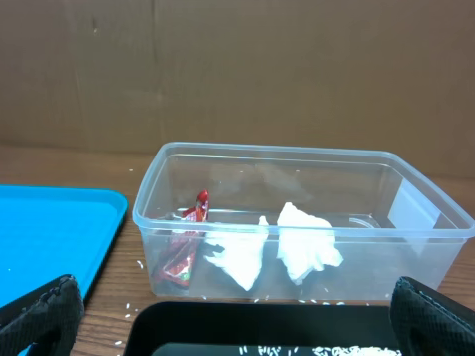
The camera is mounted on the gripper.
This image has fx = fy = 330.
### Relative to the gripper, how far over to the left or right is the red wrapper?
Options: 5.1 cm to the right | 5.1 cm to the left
5.1 cm to the left

